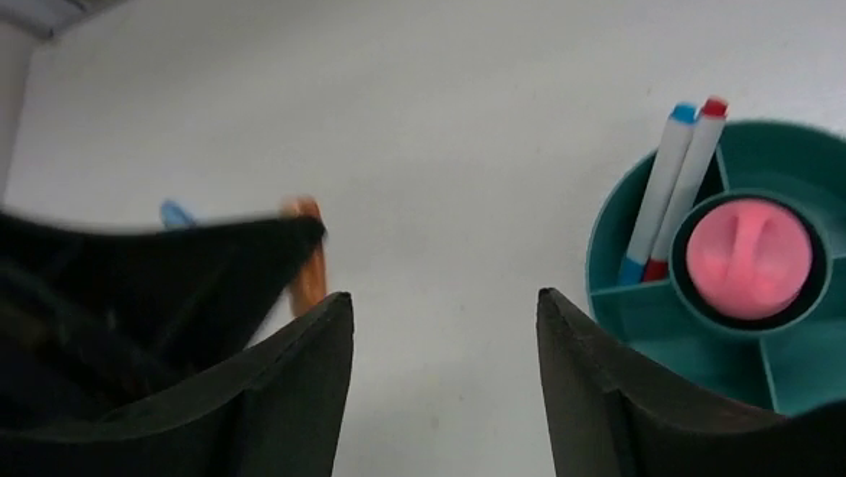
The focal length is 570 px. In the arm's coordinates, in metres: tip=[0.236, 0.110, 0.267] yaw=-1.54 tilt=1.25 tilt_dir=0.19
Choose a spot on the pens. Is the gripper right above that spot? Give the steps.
Pens: pixel (667, 188)
Going straight down, the gripper lands at: (631, 373)
Error right in the image ≈ 0.046 m
Error up in the image ≈ 0.082 m
Image right, in the arm's axes = (cos(yaw), sin(yaw)) = (cos(-1.54), sin(-1.54)) = (0.031, -1.000)
Image up, in the arm's axes = (-sin(yaw), cos(yaw)) = (1.000, 0.031)
Move = error right · image right + error up · image up = 0.046 · (0.031, -1.000) + 0.082 · (1.000, 0.031) = (0.083, -0.043) m
New position = tip + move = (0.236, 0.110) + (0.083, -0.043) = (0.319, 0.067) m
Length of the move = √(0.083² + (-0.043)²) = 0.093 m
Lined up (within 0.02 m)? 0.093 ≥ 0.02, so no
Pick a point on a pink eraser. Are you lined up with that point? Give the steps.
Pink eraser: pixel (742, 256)
Going straight down, the gripper lands at: (631, 373)
Error right in the image ≈ 0.073 m
Error up in the image ≈ 0.025 m
Image right, in the arm's axes = (cos(yaw), sin(yaw)) = (cos(-1.54), sin(-1.54)) = (0.031, -1.000)
Image up, in the arm's axes = (-sin(yaw), cos(yaw)) = (1.000, 0.031)
Move = error right · image right + error up · image up = 0.073 · (0.031, -1.000) + 0.025 · (1.000, 0.031) = (0.027, -0.072) m
New position = tip + move = (0.236, 0.110) + (0.027, -0.072) = (0.263, 0.038) m
Length of the move = √(0.027² + (-0.072)²) = 0.077 m
Lined up (within 0.02 m)? 0.077 ≥ 0.02, so no
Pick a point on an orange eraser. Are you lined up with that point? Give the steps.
Orange eraser: pixel (306, 271)
Going straight down, the gripper lands at: (631, 373)
Error right in the image ≈ -0.083 m
Error up in the image ≈ 0.029 m
Image right, in the arm's axes = (cos(yaw), sin(yaw)) = (cos(-1.54), sin(-1.54)) = (0.031, -1.000)
Image up, in the arm's axes = (-sin(yaw), cos(yaw)) = (1.000, 0.031)
Move = error right · image right + error up · image up = -0.083 · (0.031, -1.000) + 0.029 · (1.000, 0.031) = (0.026, 0.084) m
New position = tip + move = (0.236, 0.110) + (0.026, 0.084) = (0.262, 0.194) m
Length of the move = √(0.026² + 0.084²) = 0.088 m
Lined up (within 0.02 m)? 0.088 ≥ 0.02, so no
